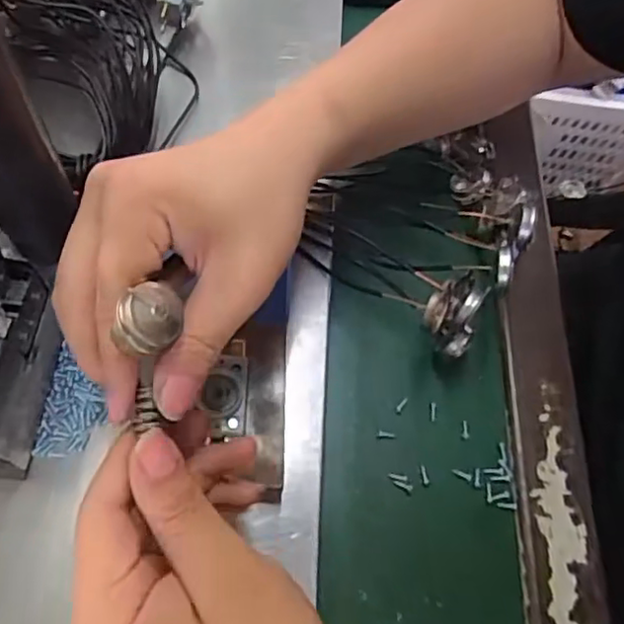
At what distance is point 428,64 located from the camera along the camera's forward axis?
1.072 feet

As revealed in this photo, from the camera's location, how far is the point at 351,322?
1.258ft

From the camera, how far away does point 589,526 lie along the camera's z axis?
35.8cm

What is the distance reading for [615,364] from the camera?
0.430m

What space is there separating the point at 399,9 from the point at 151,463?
0.897ft

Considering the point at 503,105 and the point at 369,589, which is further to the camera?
the point at 503,105

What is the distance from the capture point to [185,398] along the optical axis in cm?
23.2

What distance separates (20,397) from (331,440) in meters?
0.165

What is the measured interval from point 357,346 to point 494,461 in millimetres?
92

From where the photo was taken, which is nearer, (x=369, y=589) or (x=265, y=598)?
(x=265, y=598)

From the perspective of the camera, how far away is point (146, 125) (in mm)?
376

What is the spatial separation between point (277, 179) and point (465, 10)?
17.4cm

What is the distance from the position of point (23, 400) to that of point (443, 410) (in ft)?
0.741

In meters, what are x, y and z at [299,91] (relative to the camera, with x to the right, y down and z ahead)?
(-0.006, -0.104, 0.282)

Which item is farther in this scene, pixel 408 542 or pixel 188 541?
pixel 408 542

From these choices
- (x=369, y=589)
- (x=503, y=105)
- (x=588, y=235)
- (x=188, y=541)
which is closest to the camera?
(x=188, y=541)

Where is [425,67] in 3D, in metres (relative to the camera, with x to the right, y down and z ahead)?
(0.060, -0.131, 0.327)

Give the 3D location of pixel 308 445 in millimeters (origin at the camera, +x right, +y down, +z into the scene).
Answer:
(-4, 66, 342)

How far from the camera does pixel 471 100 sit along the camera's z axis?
356 mm

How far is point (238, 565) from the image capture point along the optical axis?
0.225m

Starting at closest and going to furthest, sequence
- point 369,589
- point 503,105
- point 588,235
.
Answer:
point 369,589, point 503,105, point 588,235

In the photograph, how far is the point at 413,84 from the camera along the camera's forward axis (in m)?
0.323

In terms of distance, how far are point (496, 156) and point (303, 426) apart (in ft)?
0.719
